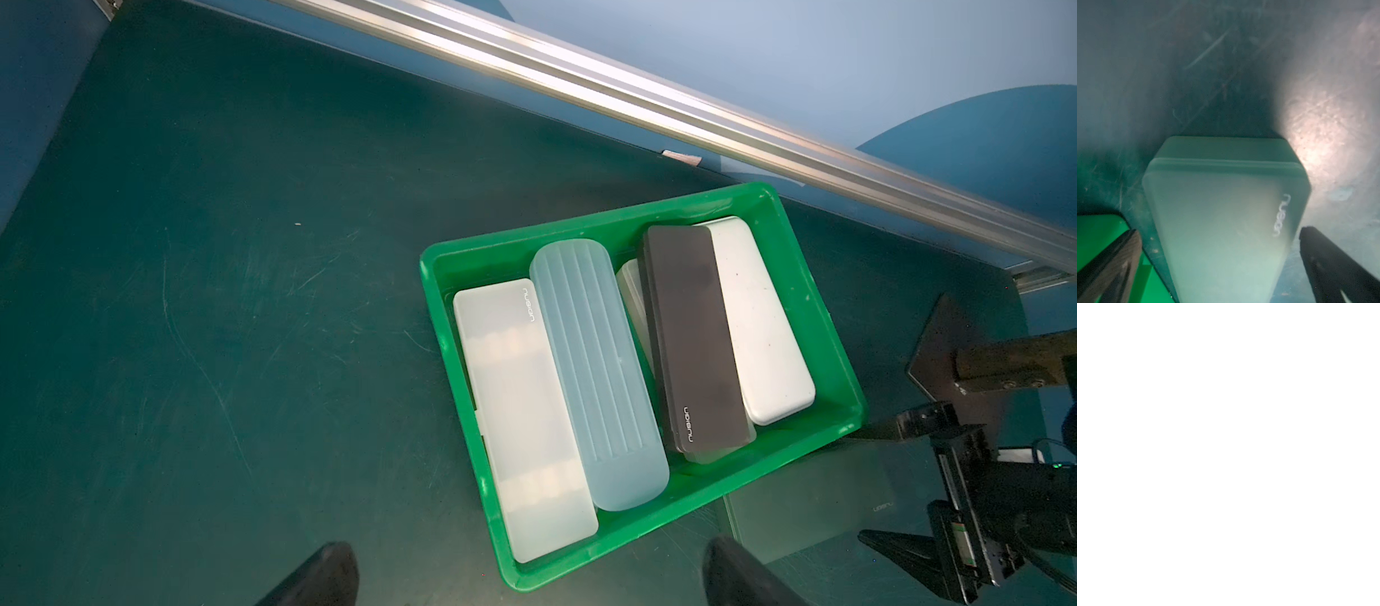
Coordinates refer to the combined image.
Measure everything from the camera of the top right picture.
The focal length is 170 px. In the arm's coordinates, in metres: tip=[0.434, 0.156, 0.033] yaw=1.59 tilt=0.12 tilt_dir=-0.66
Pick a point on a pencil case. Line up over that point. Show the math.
Pencil case: pixel (1226, 224)
Going straight down, the gripper lands at: (1217, 243)
Offset right in the picture: about 0.005 m
Offset up in the picture: about 0.021 m
Picture right, in the arm's axes = (cos(yaw), sin(yaw)) = (cos(1.59), sin(1.59)) = (-0.019, 1.000)
Picture up, in the arm's axes = (-sin(yaw), cos(yaw)) = (-1.000, -0.019)
Move = offset right * picture right + offset up * picture up = 0.005 * (-0.019, 1.000) + 0.021 * (-1.000, -0.019) = (-0.021, 0.005) m
New position = tip + move = (0.434, 0.156) + (-0.021, 0.005) = (0.413, 0.161) m
Length of the move = sqrt((-0.021)^2 + 0.005^2) = 0.022 m
Already lined up (within 0.02 m)? 0.022 >= 0.02, so no
